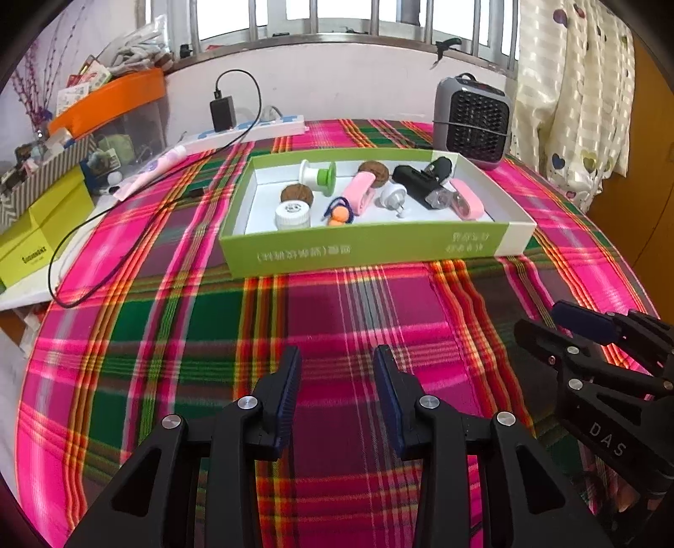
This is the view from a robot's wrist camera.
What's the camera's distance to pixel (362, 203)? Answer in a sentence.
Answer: That's 8.3 inches.
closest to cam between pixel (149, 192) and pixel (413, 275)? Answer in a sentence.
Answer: That would be pixel (413, 275).
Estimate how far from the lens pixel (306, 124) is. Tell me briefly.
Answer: Roughly 17.9 inches from the viewpoint.
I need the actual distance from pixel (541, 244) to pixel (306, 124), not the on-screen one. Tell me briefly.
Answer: roughly 18.4 inches
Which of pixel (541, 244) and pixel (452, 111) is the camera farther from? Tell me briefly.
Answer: Pixel (452, 111), I'd say.
